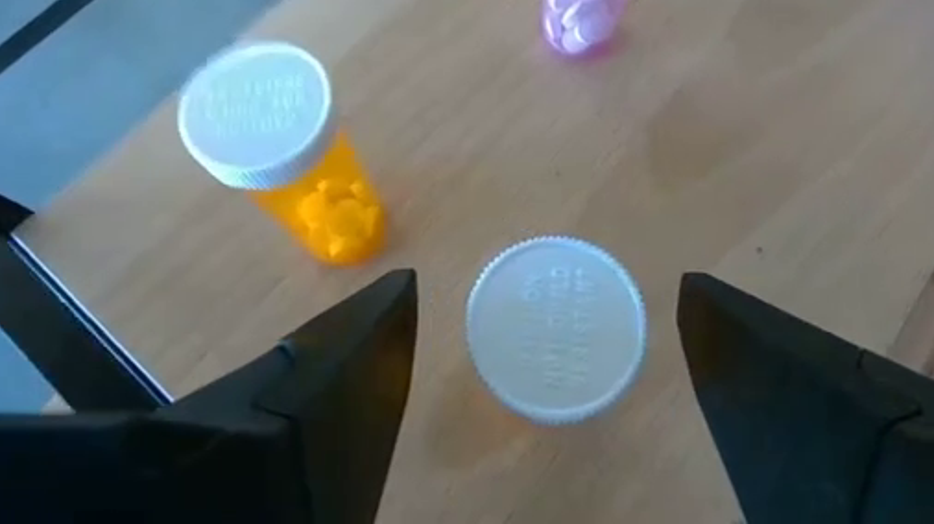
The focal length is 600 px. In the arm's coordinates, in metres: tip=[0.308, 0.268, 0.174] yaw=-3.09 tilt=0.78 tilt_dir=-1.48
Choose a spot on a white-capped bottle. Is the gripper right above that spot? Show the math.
White-capped bottle: pixel (554, 327)
Going straight down, the gripper lands at: (561, 301)
Offset right in the picture ≈ -0.003 m
Offset up in the picture ≈ -0.010 m
Picture right, in the arm's axes = (cos(yaw), sin(yaw)) = (cos(-3.09), sin(-3.09)) = (-0.999, -0.052)
Picture up, in the arm's axes = (-sin(yaw), cos(yaw)) = (0.052, -0.999)
Move = offset right · picture right + offset up · picture up = -0.003 · (-0.999, -0.052) + (-0.010) · (0.052, -0.999) = (0.002, 0.010) m
Target = tip + move = (0.308, 0.268) + (0.002, 0.010) = (0.310, 0.278) m
Length of the move = √(0.002² + 0.010²) = 0.010 m
Lined up (within 0.02 m)? 0.010 < 0.02, so yes
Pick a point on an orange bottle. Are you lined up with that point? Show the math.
Orange bottle: pixel (292, 165)
Going straight down, the gripper lands at: (561, 301)
Offset right in the picture ≈ -0.045 m
Offset up in the picture ≈ 0.018 m
Picture right, in the arm's axes = (cos(yaw), sin(yaw)) = (cos(-3.09), sin(-3.09)) = (-0.999, -0.052)
Picture up, in the arm's axes = (-sin(yaw), cos(yaw)) = (0.052, -0.999)
Move = offset right · picture right + offset up · picture up = -0.045 · (-0.999, -0.052) + 0.018 · (0.052, -0.999) = (0.046, -0.016) m
Target = tip + move = (0.308, 0.268) + (0.046, -0.016) = (0.354, 0.252) m
Length of the move = √(0.046² + (-0.016)²) = 0.049 m
Lined up (within 0.02 m)? 0.049 ≥ 0.02, so no
